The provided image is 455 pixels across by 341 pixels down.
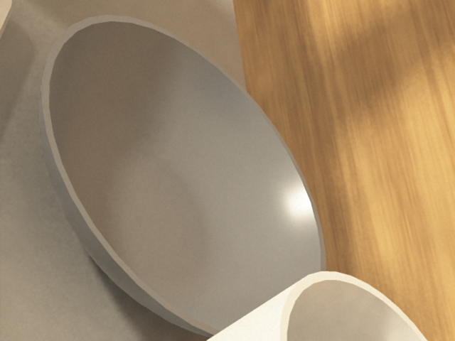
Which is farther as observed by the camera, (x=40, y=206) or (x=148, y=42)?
(x=148, y=42)

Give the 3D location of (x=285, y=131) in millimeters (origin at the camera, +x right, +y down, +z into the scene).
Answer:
(41, -28, 923)

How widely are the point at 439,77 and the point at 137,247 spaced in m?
0.392

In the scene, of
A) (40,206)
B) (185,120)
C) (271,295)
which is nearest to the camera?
(40,206)

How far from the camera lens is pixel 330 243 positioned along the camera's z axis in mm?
844

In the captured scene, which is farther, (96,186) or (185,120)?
(185,120)

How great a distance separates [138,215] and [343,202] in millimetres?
372

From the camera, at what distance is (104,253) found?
0.428 meters

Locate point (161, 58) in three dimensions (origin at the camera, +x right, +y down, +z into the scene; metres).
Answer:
(-0.027, -0.045, 0.526)

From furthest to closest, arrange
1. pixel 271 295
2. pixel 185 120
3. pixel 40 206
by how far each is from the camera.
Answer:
1. pixel 185 120
2. pixel 271 295
3. pixel 40 206

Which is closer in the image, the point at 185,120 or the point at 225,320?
the point at 225,320

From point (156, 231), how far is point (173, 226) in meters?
0.011

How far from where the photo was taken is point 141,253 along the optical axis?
0.483 m

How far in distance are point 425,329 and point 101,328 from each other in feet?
1.133

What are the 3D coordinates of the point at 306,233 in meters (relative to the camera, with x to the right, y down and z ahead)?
(0.032, 0.026, 0.527)

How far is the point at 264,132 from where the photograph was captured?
543mm

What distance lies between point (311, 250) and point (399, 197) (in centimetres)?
30.2

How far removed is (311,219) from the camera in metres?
0.529

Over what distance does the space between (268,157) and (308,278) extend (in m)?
0.149

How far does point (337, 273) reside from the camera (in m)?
0.412

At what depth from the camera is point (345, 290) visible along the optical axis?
0.418 metres

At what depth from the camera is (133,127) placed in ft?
1.710

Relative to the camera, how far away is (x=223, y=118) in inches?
21.32
